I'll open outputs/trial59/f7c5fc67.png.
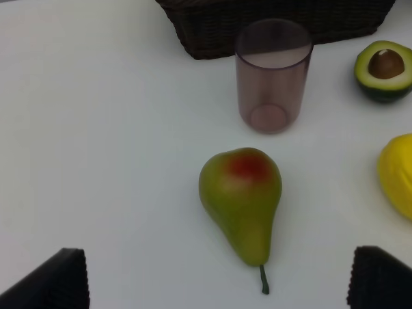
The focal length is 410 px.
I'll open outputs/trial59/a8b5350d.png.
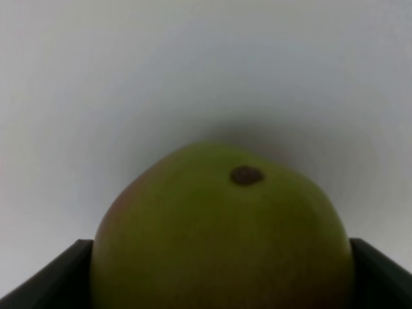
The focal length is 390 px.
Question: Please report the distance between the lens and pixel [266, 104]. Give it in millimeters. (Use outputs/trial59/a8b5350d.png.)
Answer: 141 mm

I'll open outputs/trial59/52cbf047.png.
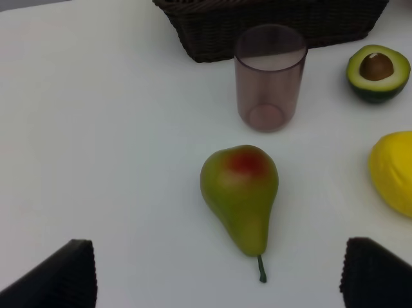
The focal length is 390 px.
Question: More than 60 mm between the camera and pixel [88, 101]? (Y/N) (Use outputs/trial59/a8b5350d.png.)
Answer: Y

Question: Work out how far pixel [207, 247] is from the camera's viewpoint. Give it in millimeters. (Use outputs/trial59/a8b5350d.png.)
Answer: 85 mm

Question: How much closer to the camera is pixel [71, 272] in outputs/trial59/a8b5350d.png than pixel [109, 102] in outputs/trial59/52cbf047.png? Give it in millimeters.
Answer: 372 mm

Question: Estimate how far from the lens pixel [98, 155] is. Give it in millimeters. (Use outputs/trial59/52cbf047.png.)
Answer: 426 mm

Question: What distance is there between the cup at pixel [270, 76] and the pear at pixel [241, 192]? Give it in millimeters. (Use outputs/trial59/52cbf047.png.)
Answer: 109 mm

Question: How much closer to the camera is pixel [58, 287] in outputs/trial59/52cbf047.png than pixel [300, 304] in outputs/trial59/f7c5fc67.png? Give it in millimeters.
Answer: 235 mm

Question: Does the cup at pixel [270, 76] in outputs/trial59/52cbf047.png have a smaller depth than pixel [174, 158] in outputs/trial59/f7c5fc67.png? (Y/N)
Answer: Y

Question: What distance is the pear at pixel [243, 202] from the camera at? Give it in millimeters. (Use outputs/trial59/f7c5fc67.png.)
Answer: 332 mm

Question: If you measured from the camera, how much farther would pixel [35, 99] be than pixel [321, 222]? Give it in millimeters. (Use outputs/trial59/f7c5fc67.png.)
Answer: 104 mm

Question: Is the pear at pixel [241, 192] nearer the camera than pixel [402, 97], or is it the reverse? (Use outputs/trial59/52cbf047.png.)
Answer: the pear at pixel [241, 192]

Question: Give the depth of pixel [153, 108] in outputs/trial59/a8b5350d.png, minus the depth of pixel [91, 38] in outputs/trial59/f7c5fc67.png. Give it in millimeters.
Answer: -396 mm

